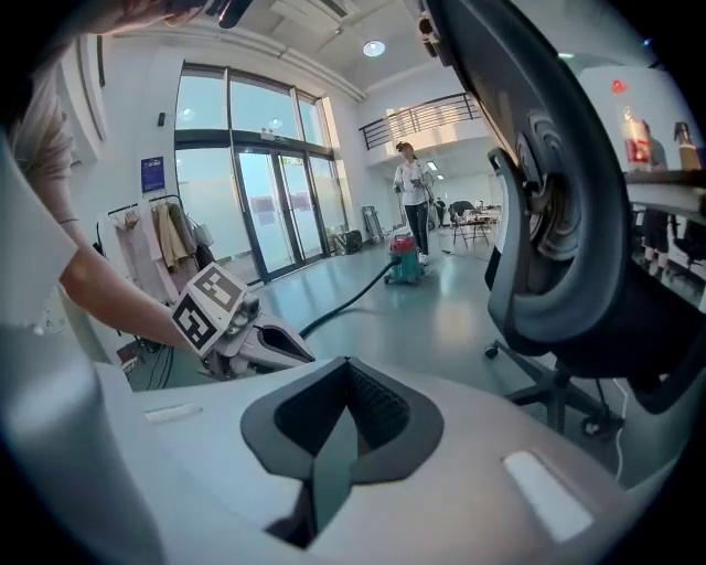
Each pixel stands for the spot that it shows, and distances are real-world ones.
1. Length of the straight line joining the spot at (312,136) and the spot at (420,353)? Round it.
Approx. 455 centimetres.
2. Which object, the spot at (344,294) or the spot at (499,200), has more distance to the camera?
The spot at (499,200).
3. Where in the image do you see the hose, and how far from the camera (in centimetres)?
(343,302), 144 centimetres
